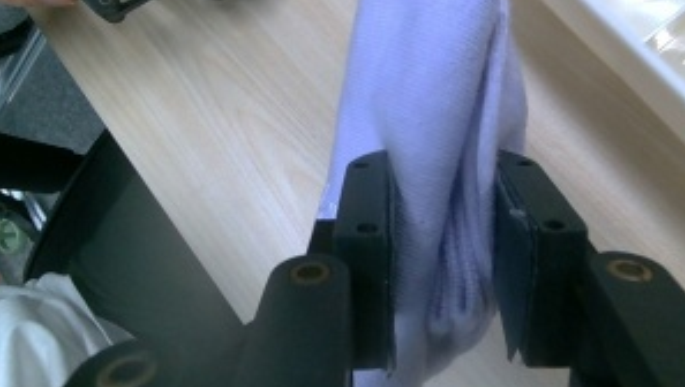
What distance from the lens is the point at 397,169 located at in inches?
3.64

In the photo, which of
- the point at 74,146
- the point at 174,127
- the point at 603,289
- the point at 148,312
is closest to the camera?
the point at 603,289

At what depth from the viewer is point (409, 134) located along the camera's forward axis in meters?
0.090

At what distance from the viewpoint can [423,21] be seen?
0.284 ft

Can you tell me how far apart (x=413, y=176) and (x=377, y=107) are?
16 millimetres

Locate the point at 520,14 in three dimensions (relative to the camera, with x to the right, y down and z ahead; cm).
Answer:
(7.0, -7.0, 18.7)

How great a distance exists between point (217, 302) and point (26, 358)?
0.113 meters

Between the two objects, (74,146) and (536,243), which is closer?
(536,243)

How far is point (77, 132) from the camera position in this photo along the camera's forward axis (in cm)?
119.0

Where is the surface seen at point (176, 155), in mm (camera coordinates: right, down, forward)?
(-86, -20, 271)

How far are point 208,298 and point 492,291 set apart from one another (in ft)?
1.019

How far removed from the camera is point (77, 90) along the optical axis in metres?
1.179

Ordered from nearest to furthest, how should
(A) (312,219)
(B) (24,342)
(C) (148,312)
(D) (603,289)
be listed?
(D) (603,289) < (A) (312,219) < (B) (24,342) < (C) (148,312)

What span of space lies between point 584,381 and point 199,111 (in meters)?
0.231

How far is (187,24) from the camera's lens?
264 millimetres

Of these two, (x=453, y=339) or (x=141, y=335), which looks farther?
(x=141, y=335)

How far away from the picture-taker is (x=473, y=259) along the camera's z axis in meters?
0.094

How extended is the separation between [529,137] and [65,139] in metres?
1.246

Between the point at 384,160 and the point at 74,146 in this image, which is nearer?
the point at 384,160

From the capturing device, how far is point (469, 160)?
9.3cm

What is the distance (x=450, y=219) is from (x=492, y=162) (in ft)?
0.045

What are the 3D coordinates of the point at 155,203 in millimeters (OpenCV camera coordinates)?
(-141, 7, 399)

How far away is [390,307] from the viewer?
0.260ft
